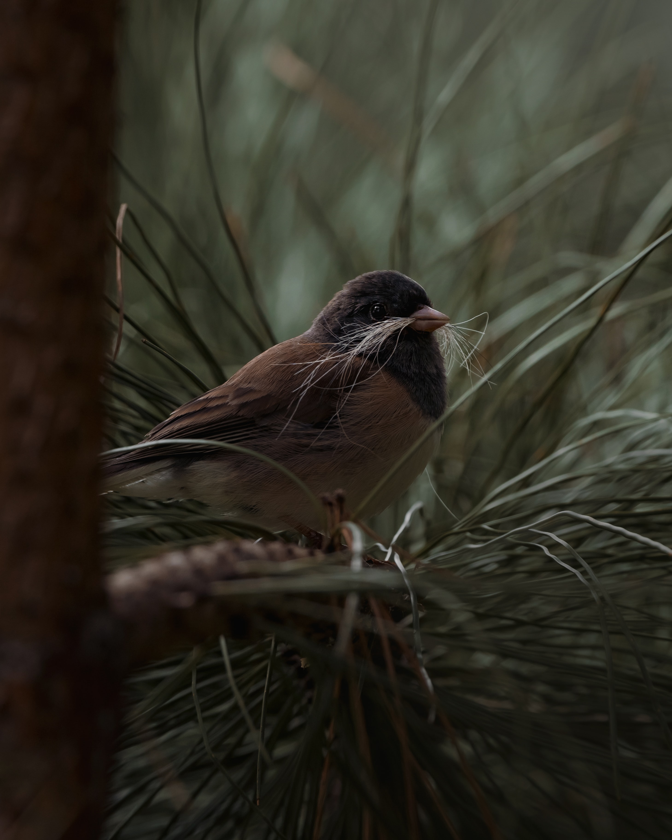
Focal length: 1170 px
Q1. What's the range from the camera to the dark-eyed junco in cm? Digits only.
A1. 35.9

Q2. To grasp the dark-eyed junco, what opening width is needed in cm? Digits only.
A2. 5.8

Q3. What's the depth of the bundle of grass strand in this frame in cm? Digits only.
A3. 36.6

